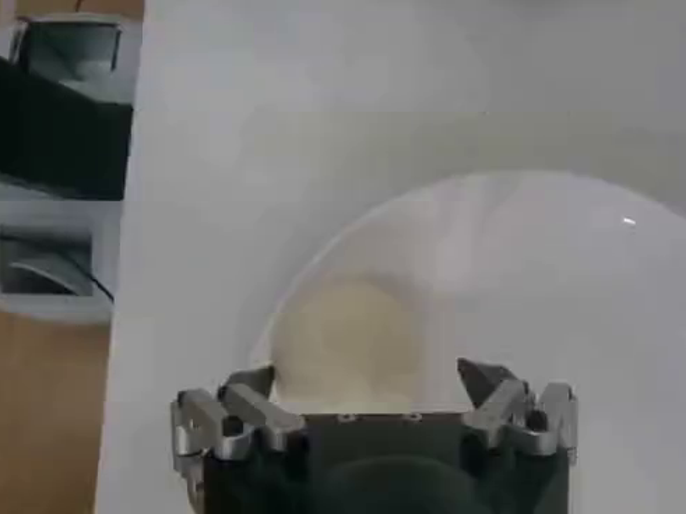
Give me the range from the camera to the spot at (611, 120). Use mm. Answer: 277 mm
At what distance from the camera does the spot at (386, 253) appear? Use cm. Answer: 24.9 cm
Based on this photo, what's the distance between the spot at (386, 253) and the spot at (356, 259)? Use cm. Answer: 1.7 cm
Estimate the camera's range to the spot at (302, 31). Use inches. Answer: 11.6 in
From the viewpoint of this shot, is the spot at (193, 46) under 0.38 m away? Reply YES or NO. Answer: YES
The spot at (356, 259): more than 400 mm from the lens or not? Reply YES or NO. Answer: NO
